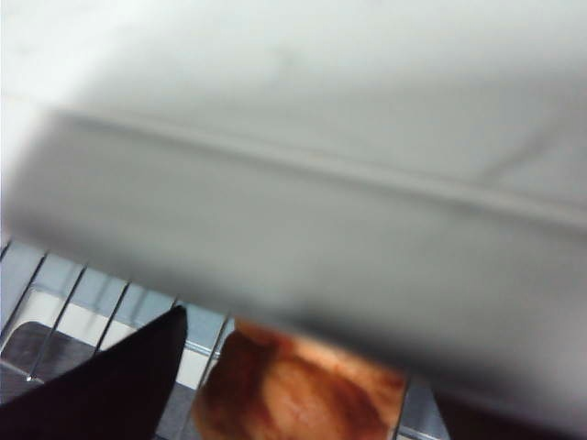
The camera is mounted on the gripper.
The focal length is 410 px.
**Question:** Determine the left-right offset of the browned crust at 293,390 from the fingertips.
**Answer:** Left 3 mm.

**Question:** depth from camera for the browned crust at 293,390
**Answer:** 96 mm.

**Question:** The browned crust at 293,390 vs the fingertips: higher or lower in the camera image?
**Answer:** Lower.

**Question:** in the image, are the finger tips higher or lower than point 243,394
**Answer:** Higher.

